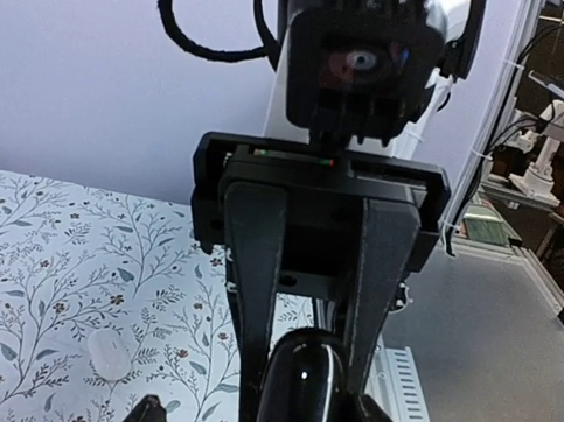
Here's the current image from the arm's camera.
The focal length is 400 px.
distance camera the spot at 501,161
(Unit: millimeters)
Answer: ~1197 millimeters
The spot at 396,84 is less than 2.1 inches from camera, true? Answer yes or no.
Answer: No
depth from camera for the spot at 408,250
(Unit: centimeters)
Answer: ~12.5 centimeters
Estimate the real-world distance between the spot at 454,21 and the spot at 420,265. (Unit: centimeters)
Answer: ~30.7 centimeters
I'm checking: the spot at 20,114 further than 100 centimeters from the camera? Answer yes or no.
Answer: No
